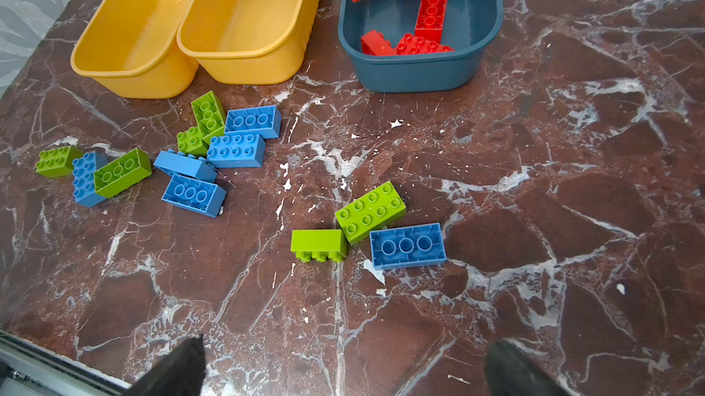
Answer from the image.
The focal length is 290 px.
Q: Ranked by vertical place in the image, with rank 1 nearest the top edge, which of the green brick near x=124, y=172 or the blue lego near x=409, y=246 has the lower-numbered rank? Return JSON.
A: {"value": "the green brick"}
Q: Would it be a mistake to describe the lime green lego near x=378, y=207 as being to the right of the green brick near x=124, y=172 in this photo? Return JSON.
A: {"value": "no"}
Q: If you reflected this image in a mirror held along its bottom edge, would the reflection show the green brick near x=124, y=172 to the left or right of the lime green lego near x=378, y=207? Return JSON.
A: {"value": "left"}
